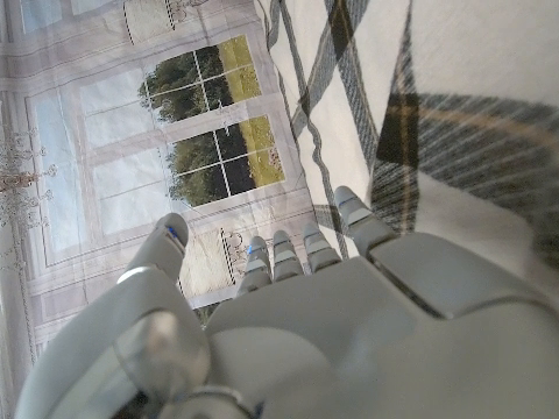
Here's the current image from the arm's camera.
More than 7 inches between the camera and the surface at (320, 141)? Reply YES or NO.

YES

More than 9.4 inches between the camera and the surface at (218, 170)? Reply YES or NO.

YES

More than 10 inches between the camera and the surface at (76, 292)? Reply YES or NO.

YES

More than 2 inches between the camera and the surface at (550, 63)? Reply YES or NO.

YES

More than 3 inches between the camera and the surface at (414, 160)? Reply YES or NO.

YES

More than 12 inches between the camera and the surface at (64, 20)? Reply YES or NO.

YES

